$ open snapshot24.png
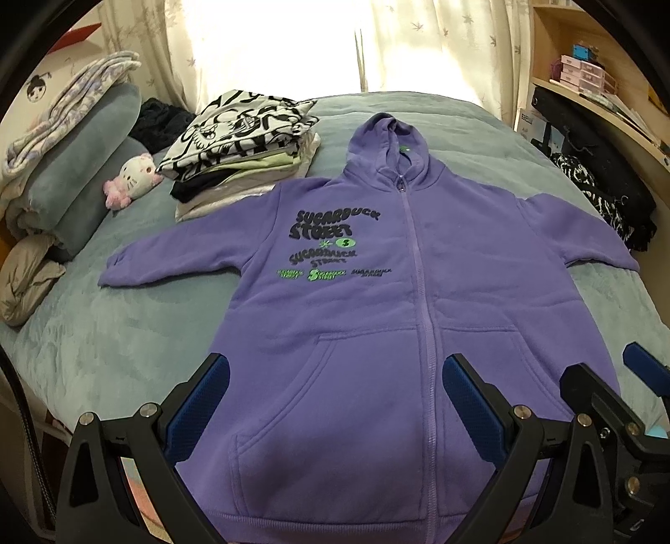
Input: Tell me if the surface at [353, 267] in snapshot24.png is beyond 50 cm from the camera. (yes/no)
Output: No
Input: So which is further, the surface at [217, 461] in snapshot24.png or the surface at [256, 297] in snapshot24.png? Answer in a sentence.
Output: The surface at [256, 297] in snapshot24.png is further.
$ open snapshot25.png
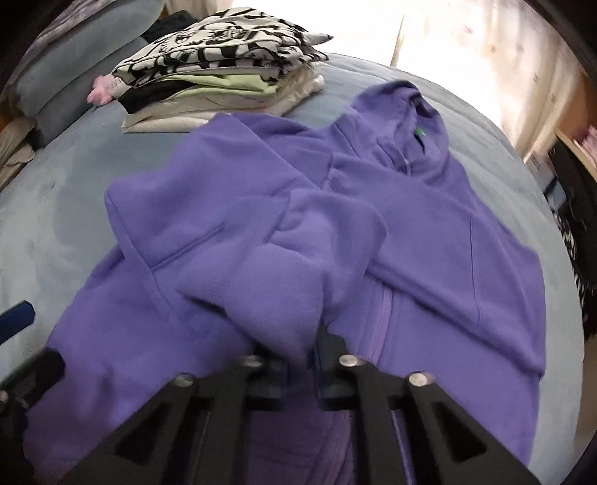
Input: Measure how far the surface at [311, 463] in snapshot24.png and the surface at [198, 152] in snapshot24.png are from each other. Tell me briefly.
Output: About 52.0 cm apart.
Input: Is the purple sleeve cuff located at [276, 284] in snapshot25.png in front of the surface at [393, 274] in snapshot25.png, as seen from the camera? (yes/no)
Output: Yes
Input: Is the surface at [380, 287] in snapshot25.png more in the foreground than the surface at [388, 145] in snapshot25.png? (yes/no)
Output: Yes
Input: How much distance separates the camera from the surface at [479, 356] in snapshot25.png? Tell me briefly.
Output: 14.5 cm or so.
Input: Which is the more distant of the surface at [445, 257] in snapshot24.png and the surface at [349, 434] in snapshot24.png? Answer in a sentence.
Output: That would be the surface at [445, 257] in snapshot24.png.
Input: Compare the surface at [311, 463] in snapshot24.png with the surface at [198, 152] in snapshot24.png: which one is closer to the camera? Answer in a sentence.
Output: That's the surface at [311, 463] in snapshot24.png.
